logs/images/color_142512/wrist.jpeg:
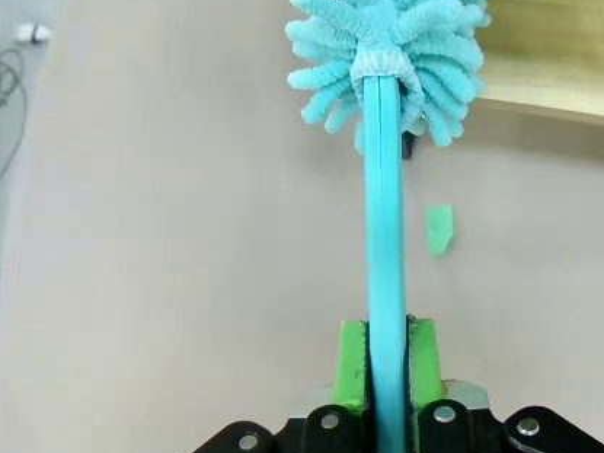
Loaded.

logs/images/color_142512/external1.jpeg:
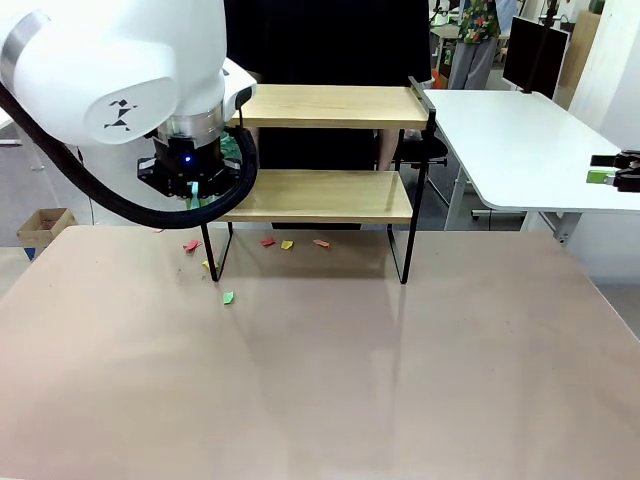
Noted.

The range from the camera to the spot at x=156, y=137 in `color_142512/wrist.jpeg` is 0.470 m.
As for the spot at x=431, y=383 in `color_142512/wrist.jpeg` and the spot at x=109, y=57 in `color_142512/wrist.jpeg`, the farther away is the spot at x=109, y=57 in `color_142512/wrist.jpeg`.
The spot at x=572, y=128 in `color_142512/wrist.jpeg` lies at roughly 0.375 m from the camera.
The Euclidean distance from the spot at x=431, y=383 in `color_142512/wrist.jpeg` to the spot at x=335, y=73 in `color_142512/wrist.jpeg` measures 0.086 m.
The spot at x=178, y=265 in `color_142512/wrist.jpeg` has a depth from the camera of 0.454 m.
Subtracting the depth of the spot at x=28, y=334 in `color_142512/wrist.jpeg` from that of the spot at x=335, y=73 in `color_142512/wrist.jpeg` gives -0.355 m.
